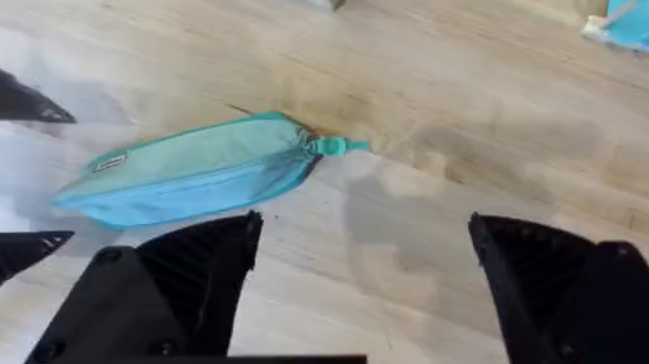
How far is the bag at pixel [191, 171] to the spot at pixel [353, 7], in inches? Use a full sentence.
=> The distance separating the bag at pixel [191, 171] and the spot at pixel [353, 7] is roughly 8.9 inches.
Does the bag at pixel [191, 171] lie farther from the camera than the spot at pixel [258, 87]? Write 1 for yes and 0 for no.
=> 0
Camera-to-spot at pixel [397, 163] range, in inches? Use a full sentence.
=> From the lens, the spot at pixel [397, 163] is about 18.6 inches away.
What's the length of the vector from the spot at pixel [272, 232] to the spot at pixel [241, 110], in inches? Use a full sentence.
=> The Euclidean distance from the spot at pixel [272, 232] to the spot at pixel [241, 110] measures 5.1 inches.
